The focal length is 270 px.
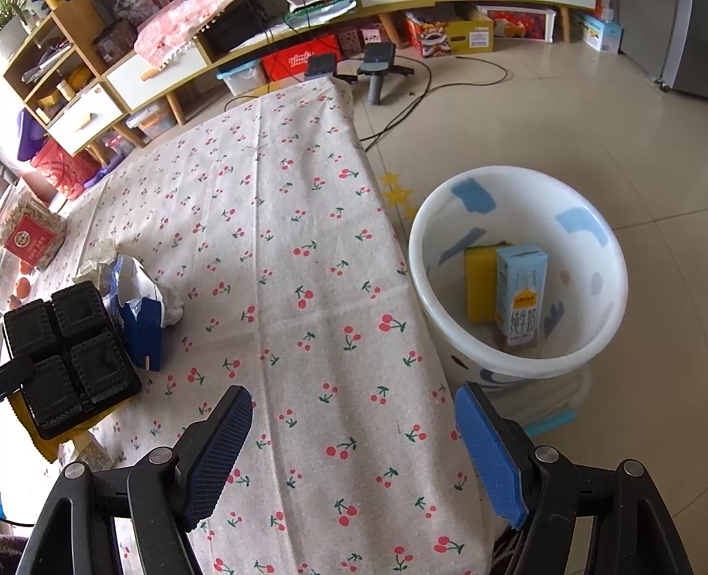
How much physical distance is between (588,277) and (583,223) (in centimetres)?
5.4

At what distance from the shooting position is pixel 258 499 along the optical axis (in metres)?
0.177

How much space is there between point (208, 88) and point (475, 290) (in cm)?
138.3

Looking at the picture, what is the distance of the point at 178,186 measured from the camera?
1.095 feet

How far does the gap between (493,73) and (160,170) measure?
1.043m

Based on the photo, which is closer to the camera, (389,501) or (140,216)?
(389,501)

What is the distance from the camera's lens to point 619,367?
0.418 m

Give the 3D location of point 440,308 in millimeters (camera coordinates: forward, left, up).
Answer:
(210, -59, -9)

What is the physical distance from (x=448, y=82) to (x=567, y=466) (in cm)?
107.4

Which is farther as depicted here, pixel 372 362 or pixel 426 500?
pixel 372 362

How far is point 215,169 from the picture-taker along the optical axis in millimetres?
326

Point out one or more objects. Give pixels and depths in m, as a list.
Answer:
- white bin (588, 354): 0.179 m
- yellow sponge (478, 283): 0.341 m
- cherry-print cloth (301, 247): 0.251 m
- milk carton (522, 296): 0.296 m

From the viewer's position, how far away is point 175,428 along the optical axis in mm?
211

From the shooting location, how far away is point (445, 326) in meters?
0.205

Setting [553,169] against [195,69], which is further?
[195,69]

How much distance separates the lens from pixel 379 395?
0.195 m

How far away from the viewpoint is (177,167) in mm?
354

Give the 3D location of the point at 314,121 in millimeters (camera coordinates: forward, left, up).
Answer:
(326, 45, 201)
